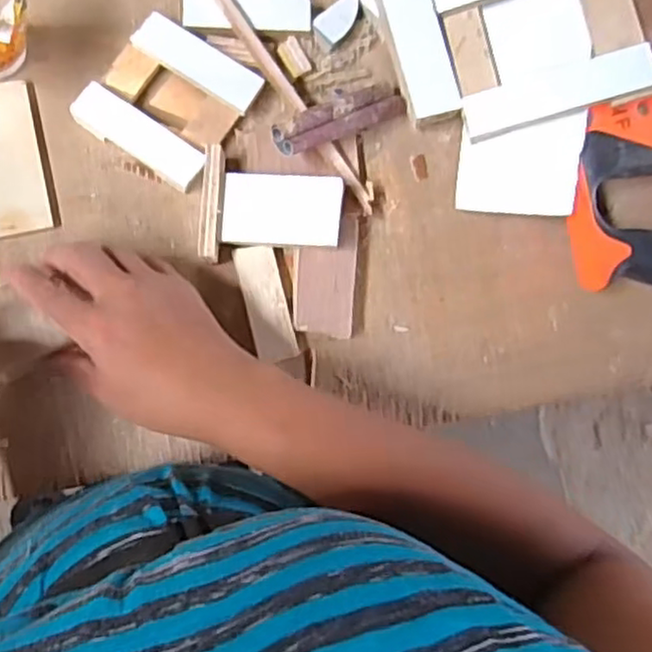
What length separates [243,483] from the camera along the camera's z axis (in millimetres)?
373

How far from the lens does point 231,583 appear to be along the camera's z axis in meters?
0.257

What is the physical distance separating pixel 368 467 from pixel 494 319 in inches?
6.64

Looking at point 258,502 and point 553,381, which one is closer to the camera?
point 258,502

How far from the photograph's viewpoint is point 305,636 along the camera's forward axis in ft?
0.755

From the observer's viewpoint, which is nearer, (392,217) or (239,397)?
(239,397)

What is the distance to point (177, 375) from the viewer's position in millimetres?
352

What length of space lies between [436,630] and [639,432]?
1.292 metres

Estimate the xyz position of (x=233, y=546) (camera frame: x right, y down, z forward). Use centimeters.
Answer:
(-3.9, 8.9, 27.5)

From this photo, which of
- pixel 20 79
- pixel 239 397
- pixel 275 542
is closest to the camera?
pixel 275 542

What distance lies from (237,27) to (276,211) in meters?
0.126

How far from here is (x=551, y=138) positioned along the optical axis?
1.507 feet

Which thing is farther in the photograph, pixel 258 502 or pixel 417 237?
pixel 417 237

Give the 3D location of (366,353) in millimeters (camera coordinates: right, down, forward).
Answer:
(24, 17, 458)

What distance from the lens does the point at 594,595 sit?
1.145ft

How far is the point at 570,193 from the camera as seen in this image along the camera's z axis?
0.457m

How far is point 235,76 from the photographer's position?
437mm

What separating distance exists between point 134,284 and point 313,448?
0.130 m

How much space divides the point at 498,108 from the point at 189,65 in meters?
0.203

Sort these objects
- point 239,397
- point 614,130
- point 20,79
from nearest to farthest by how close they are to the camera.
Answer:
point 239,397 → point 20,79 → point 614,130

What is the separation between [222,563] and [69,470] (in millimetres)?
184

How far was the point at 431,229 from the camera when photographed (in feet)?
1.562

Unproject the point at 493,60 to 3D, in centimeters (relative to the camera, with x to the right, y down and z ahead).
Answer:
(10.7, -17.5, 46.0)
